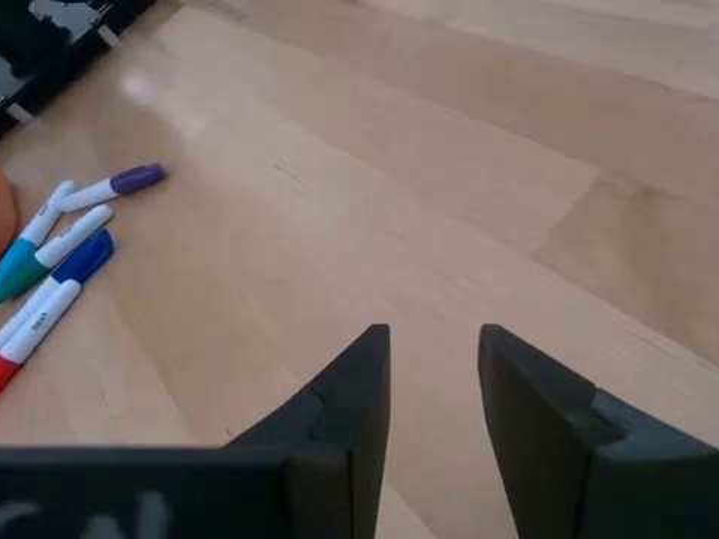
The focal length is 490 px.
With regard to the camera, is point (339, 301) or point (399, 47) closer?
point (339, 301)

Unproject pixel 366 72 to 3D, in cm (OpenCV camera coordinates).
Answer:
(0.4, -11.3, 28.0)

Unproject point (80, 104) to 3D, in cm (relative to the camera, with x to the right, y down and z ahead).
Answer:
(-23.4, -14.0, 43.0)

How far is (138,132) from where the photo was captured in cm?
35.9

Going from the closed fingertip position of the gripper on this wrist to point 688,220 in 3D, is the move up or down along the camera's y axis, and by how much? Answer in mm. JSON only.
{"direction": "up", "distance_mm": 36}

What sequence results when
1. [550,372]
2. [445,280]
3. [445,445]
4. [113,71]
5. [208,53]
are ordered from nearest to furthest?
[550,372] < [445,445] < [445,280] < [208,53] < [113,71]

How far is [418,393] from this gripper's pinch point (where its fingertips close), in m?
0.07

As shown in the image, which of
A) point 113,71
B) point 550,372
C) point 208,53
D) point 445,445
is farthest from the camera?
point 113,71

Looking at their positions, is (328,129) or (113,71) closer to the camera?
(328,129)

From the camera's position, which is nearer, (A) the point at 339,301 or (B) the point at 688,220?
(B) the point at 688,220

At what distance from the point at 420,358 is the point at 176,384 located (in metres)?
0.11

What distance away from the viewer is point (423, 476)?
154mm

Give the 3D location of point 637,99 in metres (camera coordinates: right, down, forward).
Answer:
(0.114, -0.070, 0.191)

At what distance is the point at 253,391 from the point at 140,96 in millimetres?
290

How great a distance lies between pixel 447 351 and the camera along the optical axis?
17.3 cm

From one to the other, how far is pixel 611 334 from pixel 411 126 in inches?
5.52

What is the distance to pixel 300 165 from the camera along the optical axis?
0.26 metres

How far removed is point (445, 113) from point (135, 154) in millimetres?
222

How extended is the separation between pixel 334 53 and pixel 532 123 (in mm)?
150

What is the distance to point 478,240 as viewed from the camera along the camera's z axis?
0.19 meters

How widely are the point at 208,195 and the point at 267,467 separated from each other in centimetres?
26.6

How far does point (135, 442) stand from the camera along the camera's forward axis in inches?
8.42

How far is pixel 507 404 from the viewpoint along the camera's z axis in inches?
3.35

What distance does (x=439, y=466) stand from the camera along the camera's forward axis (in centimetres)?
15.4

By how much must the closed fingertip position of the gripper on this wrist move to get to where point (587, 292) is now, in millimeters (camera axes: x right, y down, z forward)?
(58, -11, 52)

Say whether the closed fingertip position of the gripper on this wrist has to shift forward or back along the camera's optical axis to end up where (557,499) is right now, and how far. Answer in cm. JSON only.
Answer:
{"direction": "back", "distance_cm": 4.1}

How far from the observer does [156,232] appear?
28.6 centimetres
